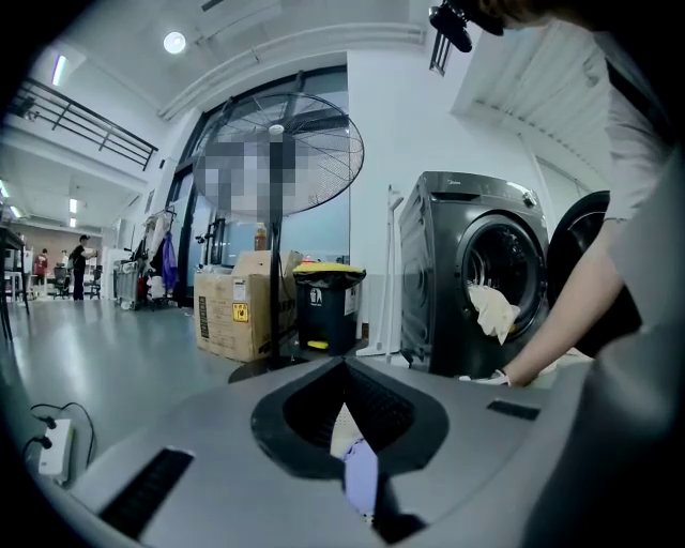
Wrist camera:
**Question:** Pick the nearer of the spot at (365, 298) and the spot at (410, 215).
**Answer:** The spot at (410, 215).

**Question:** The spot at (469, 210) is how far from the camera?
**Answer:** Approximately 17.0 in.

**Question:** Depth of the spot at (415, 305) from the viewer?
**Answer:** Approximately 25.9 in.

**Question:** distance camera the spot at (456, 182)
**Answer:** Approximately 17.6 in.

**Question:** Find the distance between the spot at (412, 214) and the camera.
**Answer:** Approximately 26.0 in.

**Question:** Length of the straight line joining the spot at (410, 215) and the spot at (456, 182)?
**Answer:** Approximately 10.4 in.

